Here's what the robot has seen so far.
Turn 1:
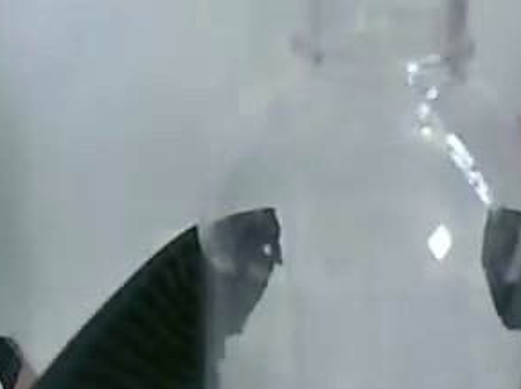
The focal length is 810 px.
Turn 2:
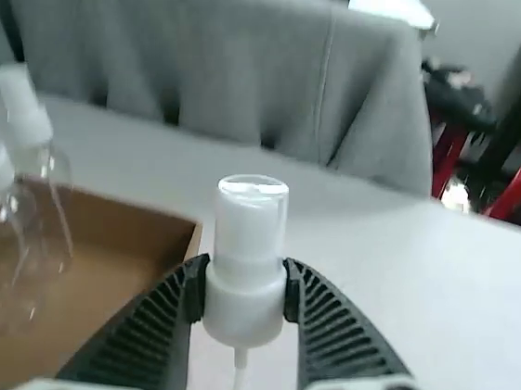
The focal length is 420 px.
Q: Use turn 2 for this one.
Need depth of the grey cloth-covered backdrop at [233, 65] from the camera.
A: 0.433 metres
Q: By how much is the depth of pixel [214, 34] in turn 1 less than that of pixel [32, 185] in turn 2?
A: 0.047 metres
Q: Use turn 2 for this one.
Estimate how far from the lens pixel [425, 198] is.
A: 0.517 metres
